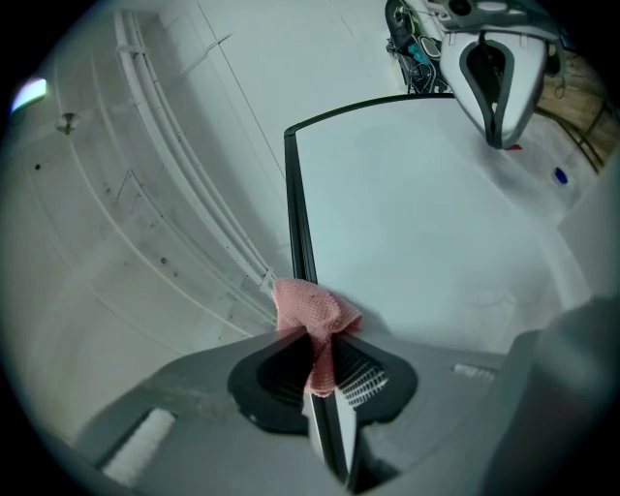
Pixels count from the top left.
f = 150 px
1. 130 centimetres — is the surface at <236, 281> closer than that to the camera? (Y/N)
N
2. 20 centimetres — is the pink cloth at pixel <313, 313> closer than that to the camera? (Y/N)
Y
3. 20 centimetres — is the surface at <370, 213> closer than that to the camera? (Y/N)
Y
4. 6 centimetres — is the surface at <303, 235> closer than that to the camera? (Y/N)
N
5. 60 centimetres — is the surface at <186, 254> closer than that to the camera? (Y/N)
N
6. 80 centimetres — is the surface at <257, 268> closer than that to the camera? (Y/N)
N
